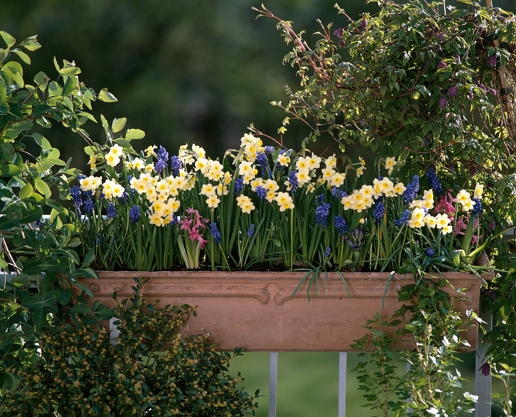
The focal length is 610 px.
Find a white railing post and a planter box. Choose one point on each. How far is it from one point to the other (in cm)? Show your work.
White railing post: pixel (479, 376), depth ≈ 128.9 cm
Planter box: pixel (276, 308), depth ≈ 119.3 cm
Difference across the image ≈ 46.3 cm
Depth difference = 128.9 - 119.3 = 9.6 cm
Distance = √(difference across the image² + depth difference²) = √(46.3² + 9.6²) = 47.3 cm
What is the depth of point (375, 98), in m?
1.223
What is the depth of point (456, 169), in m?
1.320
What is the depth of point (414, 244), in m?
1.198
